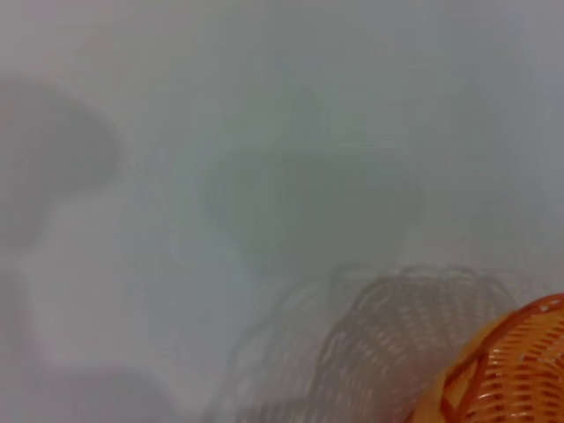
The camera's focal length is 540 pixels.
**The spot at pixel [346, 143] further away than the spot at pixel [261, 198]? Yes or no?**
yes

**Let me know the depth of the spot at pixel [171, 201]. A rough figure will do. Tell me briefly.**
Approximately 205 mm.

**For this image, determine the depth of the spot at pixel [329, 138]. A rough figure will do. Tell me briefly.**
Somewhere near 256 mm.

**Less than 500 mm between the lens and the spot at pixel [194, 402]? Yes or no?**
yes

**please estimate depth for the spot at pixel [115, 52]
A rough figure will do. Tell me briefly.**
Roughly 207 mm from the viewpoint.

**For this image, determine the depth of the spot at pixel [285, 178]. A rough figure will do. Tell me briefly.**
About 236 mm.

